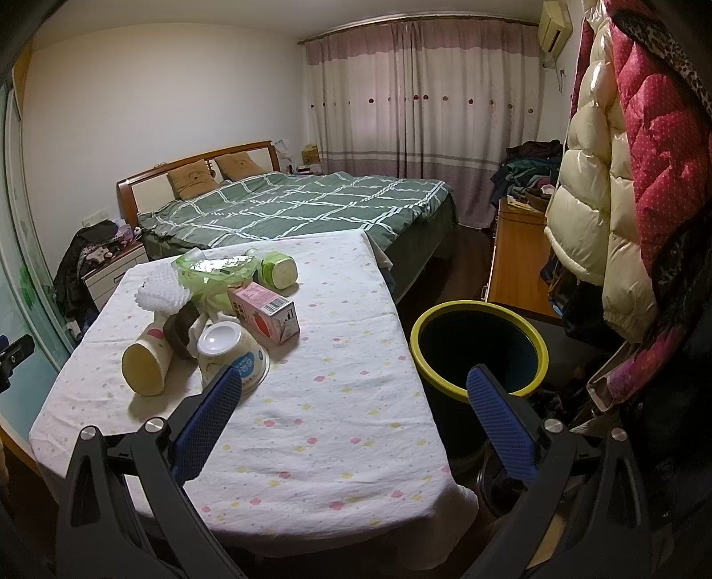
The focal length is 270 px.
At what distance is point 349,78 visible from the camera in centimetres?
261.7

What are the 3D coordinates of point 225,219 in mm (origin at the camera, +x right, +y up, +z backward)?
(-801, 449, -1539)

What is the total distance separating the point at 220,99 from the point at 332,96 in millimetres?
1419

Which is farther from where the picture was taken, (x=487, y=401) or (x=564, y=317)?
(x=564, y=317)

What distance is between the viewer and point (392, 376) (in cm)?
29.1

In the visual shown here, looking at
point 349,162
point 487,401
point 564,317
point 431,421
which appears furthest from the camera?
point 349,162

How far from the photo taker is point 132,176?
5.322 ft

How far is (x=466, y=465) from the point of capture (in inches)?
18.33

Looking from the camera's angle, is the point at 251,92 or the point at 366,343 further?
the point at 251,92

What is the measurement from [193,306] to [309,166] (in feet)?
11.61

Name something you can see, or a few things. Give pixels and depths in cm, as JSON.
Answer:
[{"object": "bin", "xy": [479, 343], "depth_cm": 48.9}]

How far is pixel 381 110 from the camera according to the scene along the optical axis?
105.46 inches

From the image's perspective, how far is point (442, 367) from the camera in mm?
519

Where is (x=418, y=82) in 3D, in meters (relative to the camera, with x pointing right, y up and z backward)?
(0.723, 2.294, -2.302)

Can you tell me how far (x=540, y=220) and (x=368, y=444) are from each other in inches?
65.63

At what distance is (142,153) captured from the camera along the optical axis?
165.4 centimetres

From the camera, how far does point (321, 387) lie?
0.928ft

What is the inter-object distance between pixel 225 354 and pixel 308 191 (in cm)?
193.1
